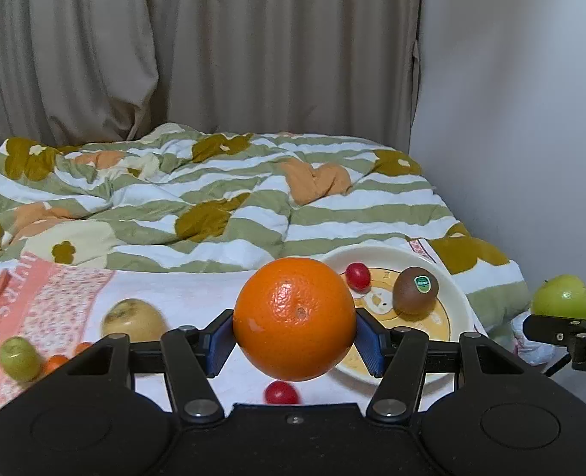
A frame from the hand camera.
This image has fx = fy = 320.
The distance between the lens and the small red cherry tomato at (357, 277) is 37.2 centimetres.
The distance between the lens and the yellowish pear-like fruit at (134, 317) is 26.7 centimetres.
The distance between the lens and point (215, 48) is 114.5 centimetres.
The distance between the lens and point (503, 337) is 58.9 centimetres.
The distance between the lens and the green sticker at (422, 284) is 33.5 centimetres.
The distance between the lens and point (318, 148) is 118.2 centimetres.
